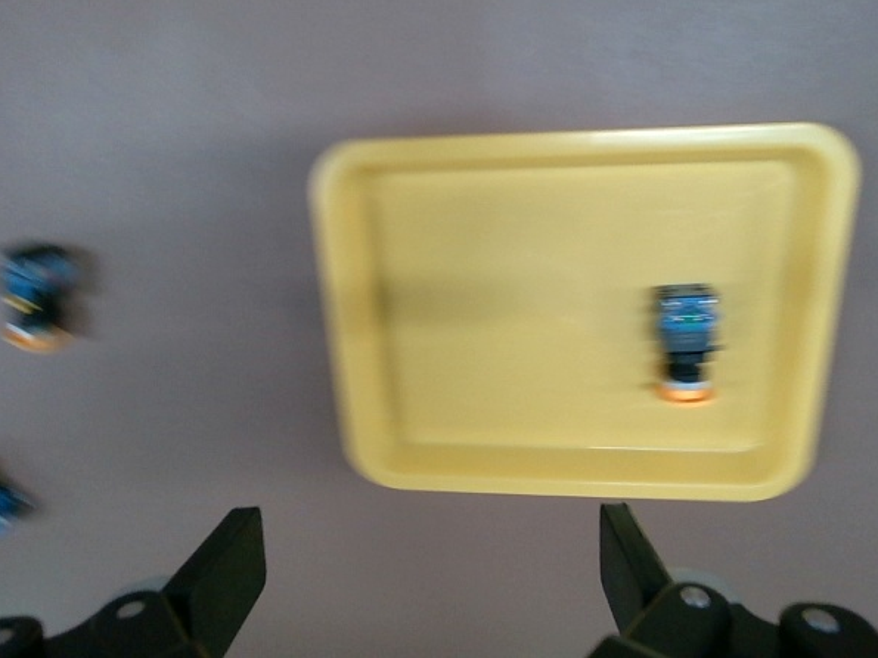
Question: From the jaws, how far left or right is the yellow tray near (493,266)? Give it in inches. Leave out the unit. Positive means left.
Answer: -1.2

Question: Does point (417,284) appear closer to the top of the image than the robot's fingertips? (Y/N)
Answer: Y

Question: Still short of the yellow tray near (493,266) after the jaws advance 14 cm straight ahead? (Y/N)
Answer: Y

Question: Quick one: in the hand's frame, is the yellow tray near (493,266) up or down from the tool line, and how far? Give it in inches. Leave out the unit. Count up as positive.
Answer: 2.3

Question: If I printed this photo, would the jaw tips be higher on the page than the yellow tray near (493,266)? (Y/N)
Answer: N

